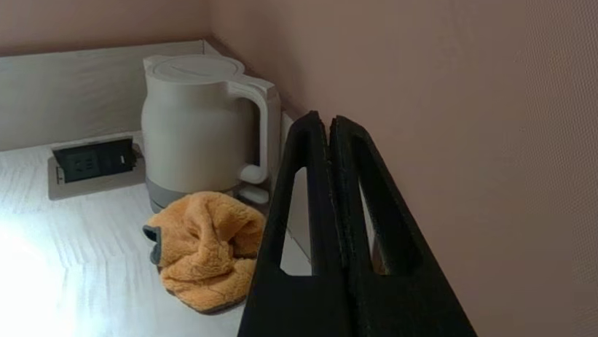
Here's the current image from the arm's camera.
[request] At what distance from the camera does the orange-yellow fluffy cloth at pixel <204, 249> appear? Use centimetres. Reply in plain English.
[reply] It's 47.1 centimetres away.
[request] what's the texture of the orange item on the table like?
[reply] it looks soft and fluffy.
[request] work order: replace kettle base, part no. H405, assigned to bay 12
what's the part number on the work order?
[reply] the part number is H405.
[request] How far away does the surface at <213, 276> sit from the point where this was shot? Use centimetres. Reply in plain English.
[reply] Depth: 48.3 centimetres.
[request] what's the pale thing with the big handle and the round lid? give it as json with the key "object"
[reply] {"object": "electric kettle"}
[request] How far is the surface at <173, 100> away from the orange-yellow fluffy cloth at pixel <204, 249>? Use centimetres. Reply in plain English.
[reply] 17.1 centimetres or so.
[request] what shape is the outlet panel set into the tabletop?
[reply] it's rectangular.
